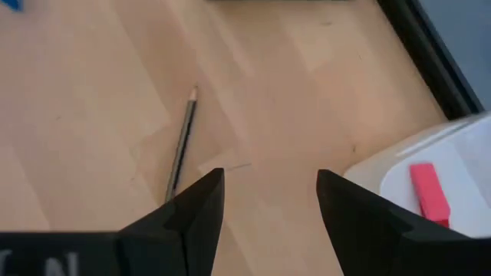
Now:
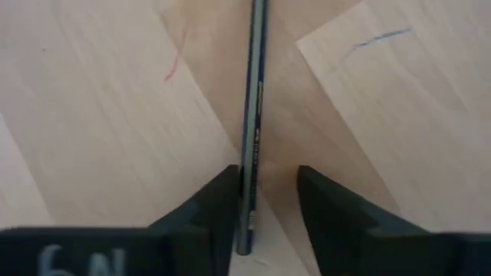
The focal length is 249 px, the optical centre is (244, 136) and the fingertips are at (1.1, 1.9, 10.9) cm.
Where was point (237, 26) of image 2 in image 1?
[168, 159]
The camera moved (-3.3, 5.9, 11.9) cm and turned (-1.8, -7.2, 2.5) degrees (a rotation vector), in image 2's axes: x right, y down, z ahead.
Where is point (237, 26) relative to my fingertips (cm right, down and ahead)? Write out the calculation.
In image 1: (168, 159)
Lens distortion: small
Corrected for the turn = (168, 159) rotated by (1.8, 7.2, -2.5) degrees = (202, 153)
Disparity in y = 153 - 26 = 127 px
Pixels from centre = 153 - 136 = 17 px
Depth = (focal length * move down - pixels from centre * move ahead) / disparity = (249 * 5.9 - 17 * 11.9) / 127 = (1469.1 - 202.3) / 127 = 1266.8 / 127 = 10.0 cm
Right of the camera = (x - centre x) * depth / focal length = (237 - 244) * 10.0 / 249 = -0.3 cm
Down from the camera = (y - centre y) * depth / focal length = (26 - 136) * 10.0 / 249 = -4.4 cm
From the fingertips = (right, down, depth) - fingertips = (-0.3, -4.4, 10.0) - (1.1, 1.9, 10.9) = (-1.4, -6.3, -0.9) cm
Would the fingertips close on that exact spot? no
